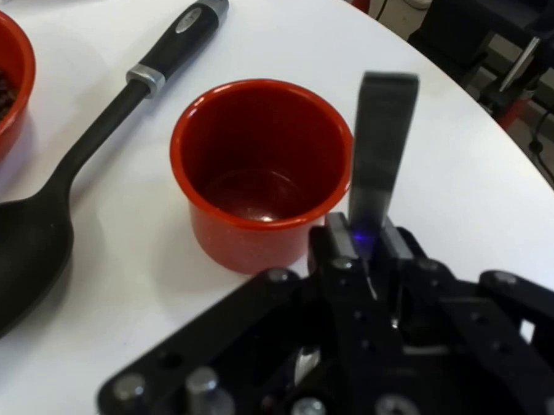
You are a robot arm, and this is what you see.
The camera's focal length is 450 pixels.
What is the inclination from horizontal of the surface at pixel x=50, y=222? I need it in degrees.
1
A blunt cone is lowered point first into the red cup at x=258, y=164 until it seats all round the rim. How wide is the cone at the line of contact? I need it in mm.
83
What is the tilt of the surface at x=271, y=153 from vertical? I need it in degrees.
1
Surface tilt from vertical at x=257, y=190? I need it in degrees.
85
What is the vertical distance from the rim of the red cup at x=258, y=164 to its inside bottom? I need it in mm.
83
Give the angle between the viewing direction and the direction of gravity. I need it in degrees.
29
